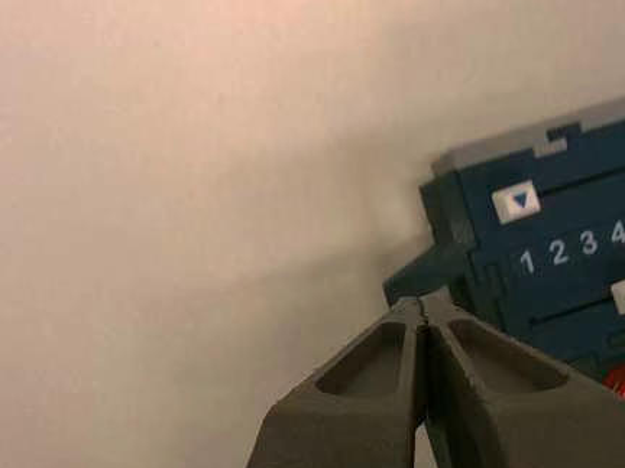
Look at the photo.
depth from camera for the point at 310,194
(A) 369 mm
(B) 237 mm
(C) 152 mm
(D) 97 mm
A

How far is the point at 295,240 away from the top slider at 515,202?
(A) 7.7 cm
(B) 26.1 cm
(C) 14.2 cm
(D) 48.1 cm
C

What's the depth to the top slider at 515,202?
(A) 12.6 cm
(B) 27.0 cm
B

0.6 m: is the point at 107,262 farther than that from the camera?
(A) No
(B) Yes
A

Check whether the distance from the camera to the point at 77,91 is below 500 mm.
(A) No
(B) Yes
B

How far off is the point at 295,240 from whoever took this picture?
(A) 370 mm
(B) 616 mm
A

